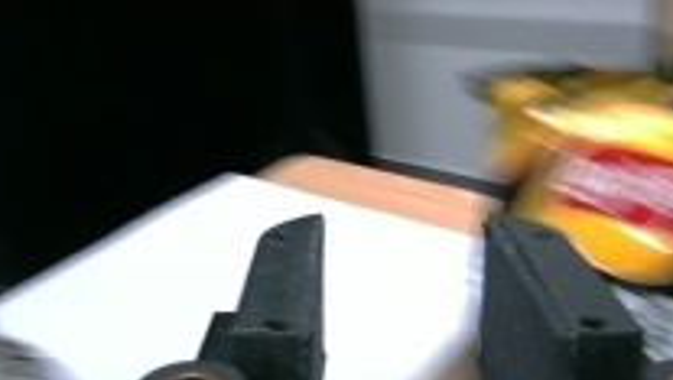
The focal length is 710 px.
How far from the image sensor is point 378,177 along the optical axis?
25.81 inches

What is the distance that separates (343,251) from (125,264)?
6.89 inches

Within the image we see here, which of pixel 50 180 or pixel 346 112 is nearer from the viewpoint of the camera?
pixel 50 180

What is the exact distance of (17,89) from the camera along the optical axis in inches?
52.46

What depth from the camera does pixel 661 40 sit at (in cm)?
135.8

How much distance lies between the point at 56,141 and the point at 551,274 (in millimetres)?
1445

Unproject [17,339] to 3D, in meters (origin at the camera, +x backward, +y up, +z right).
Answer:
(-0.483, -0.103, -0.219)

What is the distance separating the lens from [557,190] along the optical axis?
23.1cm

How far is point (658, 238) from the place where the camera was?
206 millimetres

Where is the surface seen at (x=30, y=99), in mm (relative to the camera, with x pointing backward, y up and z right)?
(-1352, 171, -577)

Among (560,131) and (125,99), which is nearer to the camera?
(560,131)

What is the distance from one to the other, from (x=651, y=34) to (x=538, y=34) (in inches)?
9.05

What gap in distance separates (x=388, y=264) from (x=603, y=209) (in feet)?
0.934

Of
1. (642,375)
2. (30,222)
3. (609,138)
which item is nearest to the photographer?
(642,375)

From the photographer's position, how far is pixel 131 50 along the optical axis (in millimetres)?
1481

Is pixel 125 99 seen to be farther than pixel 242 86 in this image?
No

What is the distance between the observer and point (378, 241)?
0.526m

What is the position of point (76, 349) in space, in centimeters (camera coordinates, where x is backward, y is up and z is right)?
(-46.2, -10.5, -17.1)

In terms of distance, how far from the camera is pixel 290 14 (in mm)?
1561

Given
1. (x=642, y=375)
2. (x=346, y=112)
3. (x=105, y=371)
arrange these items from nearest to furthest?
(x=642, y=375), (x=105, y=371), (x=346, y=112)

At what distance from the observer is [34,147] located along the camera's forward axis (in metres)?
1.375

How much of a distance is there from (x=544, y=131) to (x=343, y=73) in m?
1.365

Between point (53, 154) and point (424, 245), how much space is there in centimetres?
109.4
